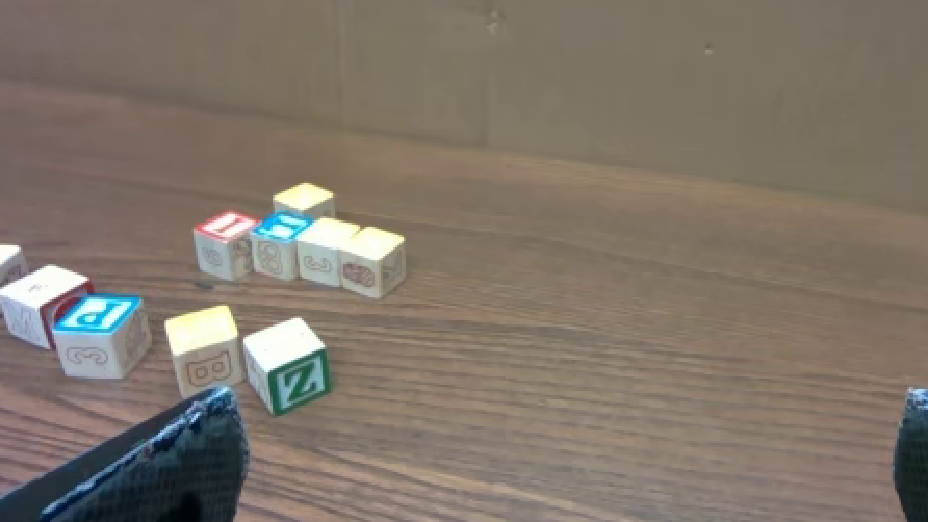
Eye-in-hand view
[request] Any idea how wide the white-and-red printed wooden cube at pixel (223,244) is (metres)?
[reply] Around 0.034 metres, I'd say.
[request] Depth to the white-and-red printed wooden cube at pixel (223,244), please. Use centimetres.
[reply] It's about 41.5 centimetres away.
